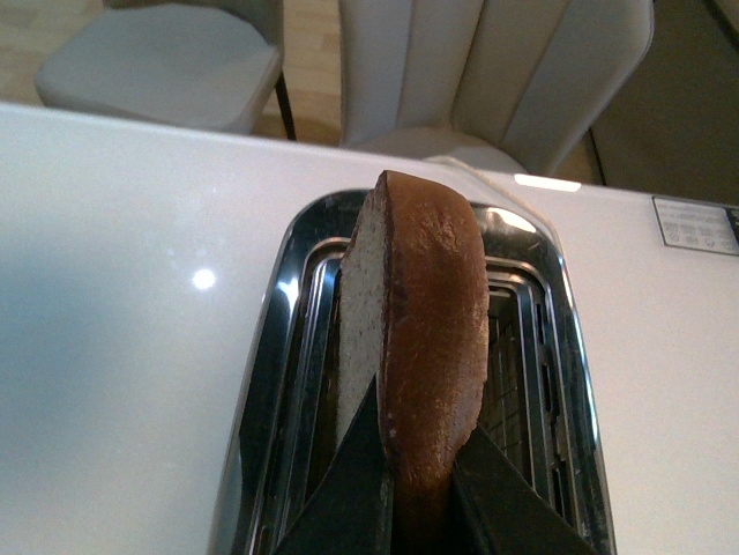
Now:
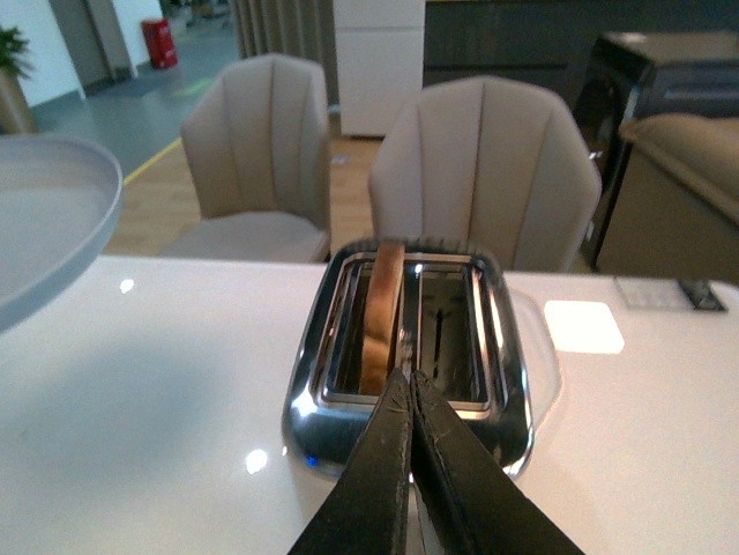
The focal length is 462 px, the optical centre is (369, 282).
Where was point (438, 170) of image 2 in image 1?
out of view
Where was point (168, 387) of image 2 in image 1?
[46, 344]
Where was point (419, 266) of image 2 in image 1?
hidden
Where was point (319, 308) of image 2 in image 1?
[258, 375]
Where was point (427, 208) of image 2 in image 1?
[415, 39]
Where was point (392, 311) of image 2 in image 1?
hidden
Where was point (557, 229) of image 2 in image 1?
[575, 90]
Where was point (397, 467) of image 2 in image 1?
on the gripper
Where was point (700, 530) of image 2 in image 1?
out of view
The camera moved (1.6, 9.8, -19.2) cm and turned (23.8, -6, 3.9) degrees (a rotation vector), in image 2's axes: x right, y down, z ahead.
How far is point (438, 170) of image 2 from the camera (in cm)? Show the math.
Match in image 1: out of view, so can't triangulate
Depth ~ 105.6 cm
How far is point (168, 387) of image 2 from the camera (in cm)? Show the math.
Match in image 1: (46, 344)
Lens distortion: small
Corrected for the turn = (46, 344) rotated by (-23.8, 6, -3.9) degrees = (80, 576)
Parallax in y = 576 - 387 = 189 px
Pixels from centre = 576 - 282 = 294 px
Depth = (focal length * move down - pixels from centre * move ahead) / parallax = (462 * 9.8 - 294 * (-19.2)) / 189 = (4527.6 - (-5644.8)) / 189 = 10172.4 / 189 = 53.8 cm
